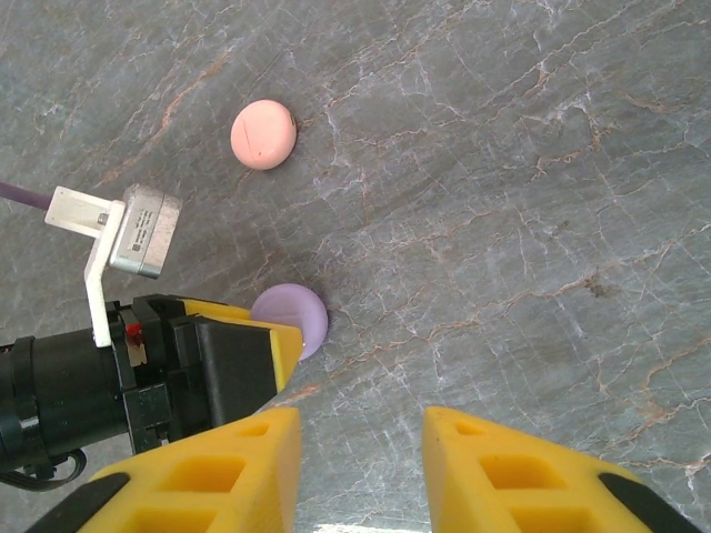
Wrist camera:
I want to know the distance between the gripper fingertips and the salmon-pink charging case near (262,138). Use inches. 9.7
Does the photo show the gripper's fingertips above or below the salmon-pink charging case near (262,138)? below
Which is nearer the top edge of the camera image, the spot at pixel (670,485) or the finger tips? the finger tips
